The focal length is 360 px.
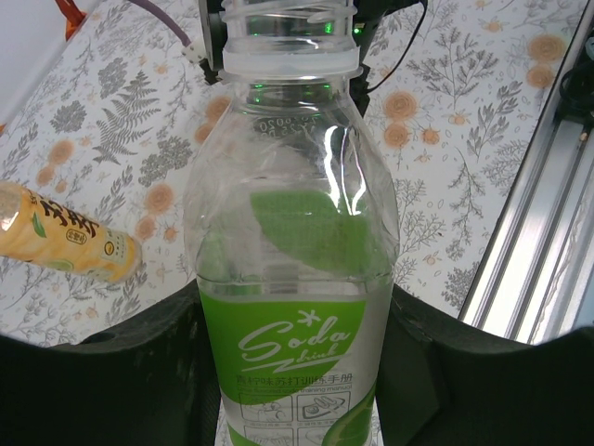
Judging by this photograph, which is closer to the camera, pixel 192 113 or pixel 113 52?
pixel 192 113

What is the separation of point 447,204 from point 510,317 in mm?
127

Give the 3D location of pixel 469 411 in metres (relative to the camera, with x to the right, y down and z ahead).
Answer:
(0.028, 0.030, 0.058)

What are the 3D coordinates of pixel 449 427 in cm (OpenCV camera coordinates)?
(2.8, 3.7, 6.6)

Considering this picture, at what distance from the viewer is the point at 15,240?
29.8cm

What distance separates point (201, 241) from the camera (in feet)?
0.287

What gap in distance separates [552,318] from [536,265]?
5.1 centimetres

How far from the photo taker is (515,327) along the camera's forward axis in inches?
13.62

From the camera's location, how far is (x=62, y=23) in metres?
0.626

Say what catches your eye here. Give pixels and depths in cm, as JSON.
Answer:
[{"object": "amber bottle", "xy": [64, 237], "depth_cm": 33.6}]

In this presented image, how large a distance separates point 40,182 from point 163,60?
0.840ft

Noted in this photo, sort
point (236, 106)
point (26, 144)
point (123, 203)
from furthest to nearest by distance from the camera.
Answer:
point (26, 144) > point (123, 203) > point (236, 106)

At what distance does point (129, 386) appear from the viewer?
0.197ft

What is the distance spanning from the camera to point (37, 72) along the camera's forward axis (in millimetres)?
619

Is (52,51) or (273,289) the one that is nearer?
(273,289)

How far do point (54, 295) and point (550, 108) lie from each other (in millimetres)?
639

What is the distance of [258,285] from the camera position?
3.33 inches

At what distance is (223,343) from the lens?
0.095 metres
